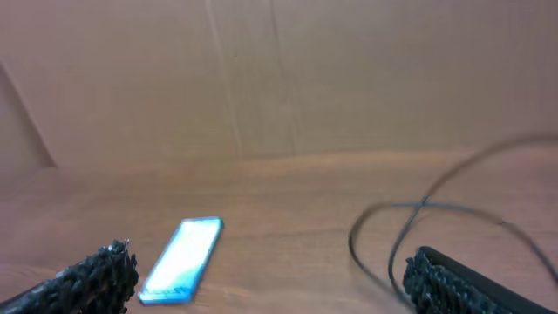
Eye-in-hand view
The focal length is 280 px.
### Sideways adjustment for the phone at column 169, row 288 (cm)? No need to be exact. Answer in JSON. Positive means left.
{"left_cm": 14}

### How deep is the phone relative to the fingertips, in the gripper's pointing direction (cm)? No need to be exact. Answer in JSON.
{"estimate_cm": 19}

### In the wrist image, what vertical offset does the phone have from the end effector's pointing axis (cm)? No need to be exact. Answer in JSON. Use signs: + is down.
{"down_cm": 24}

